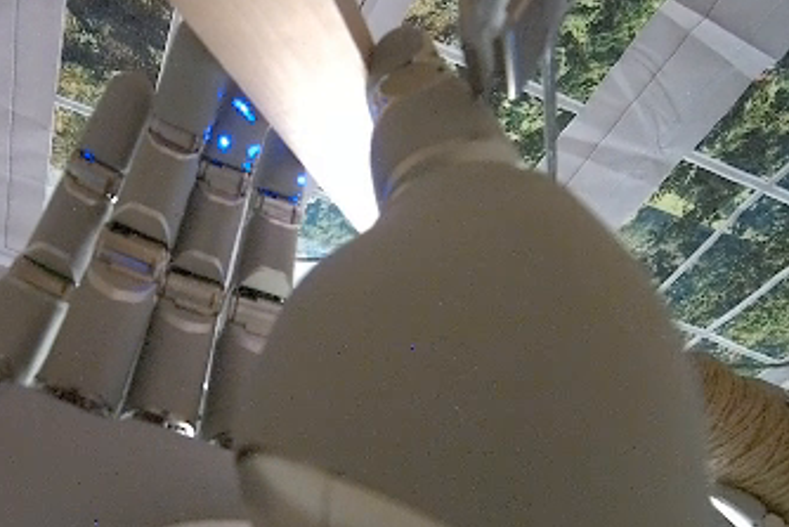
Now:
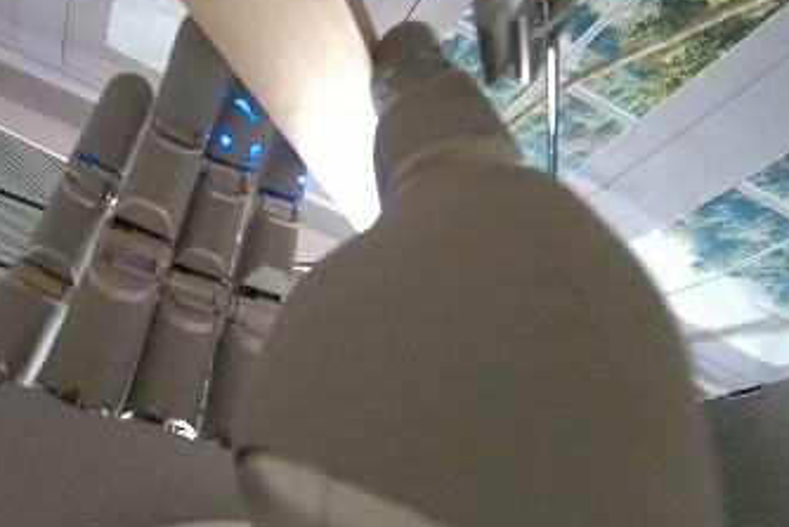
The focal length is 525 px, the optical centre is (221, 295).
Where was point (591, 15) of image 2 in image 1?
hidden
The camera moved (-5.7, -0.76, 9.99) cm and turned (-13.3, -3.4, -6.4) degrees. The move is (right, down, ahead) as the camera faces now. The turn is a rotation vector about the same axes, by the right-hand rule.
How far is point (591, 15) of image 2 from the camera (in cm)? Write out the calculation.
Same point in image 1: hidden, so can't triangulate
Depth ≈ 49.9 cm
